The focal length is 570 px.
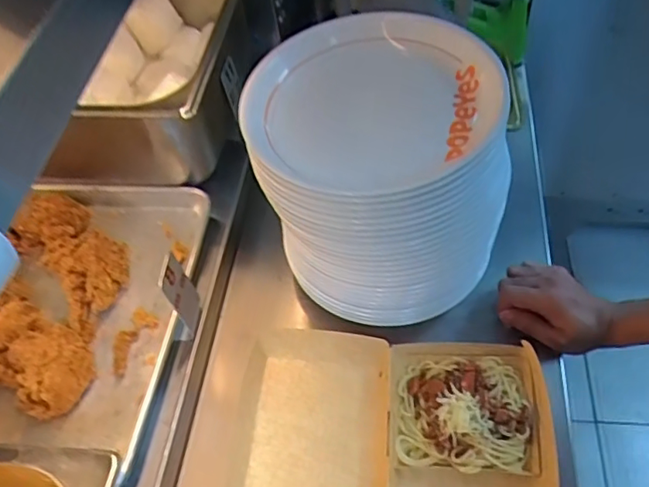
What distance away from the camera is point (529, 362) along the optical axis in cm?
52.5

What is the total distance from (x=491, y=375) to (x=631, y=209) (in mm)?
915

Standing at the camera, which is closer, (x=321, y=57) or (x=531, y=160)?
(x=321, y=57)

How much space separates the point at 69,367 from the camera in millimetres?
524

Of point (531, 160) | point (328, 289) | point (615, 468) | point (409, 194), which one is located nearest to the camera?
point (409, 194)

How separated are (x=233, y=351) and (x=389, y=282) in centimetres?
20.1

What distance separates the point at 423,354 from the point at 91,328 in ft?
1.050

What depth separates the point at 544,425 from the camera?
0.499m

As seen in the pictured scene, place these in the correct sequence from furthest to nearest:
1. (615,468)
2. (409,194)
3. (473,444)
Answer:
1. (615,468)
2. (473,444)
3. (409,194)

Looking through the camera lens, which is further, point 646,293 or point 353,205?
point 646,293

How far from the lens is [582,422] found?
1.248 metres

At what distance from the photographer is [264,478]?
50.2cm

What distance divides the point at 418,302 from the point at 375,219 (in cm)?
13.5

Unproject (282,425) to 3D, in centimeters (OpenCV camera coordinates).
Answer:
(-3.8, 16.8, 53.4)

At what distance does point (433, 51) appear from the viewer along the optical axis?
52.0 cm

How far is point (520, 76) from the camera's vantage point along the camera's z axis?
2.727ft

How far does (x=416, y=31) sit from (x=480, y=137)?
0.124 metres

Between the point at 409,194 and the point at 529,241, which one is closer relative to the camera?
the point at 409,194

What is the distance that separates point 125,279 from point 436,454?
13.62 inches

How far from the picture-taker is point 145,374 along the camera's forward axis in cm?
54.0

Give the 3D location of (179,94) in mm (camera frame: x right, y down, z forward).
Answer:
(-138, -142, 559)

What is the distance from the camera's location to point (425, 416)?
0.513 m

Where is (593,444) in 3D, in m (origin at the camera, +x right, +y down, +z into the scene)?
(0.598, 0.448, 1.216)
